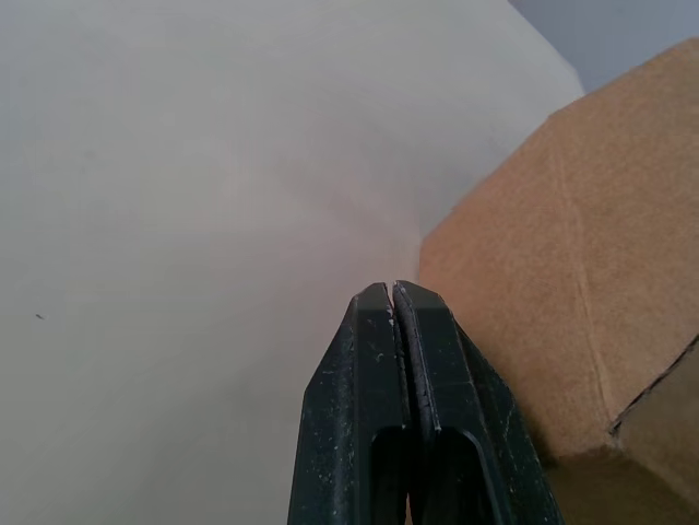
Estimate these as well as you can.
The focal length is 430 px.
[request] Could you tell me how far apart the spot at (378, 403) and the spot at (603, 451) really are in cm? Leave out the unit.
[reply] 3.3
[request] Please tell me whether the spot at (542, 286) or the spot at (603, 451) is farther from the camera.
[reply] spot at (542, 286)
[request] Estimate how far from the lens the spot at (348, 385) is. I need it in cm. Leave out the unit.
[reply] 6.6
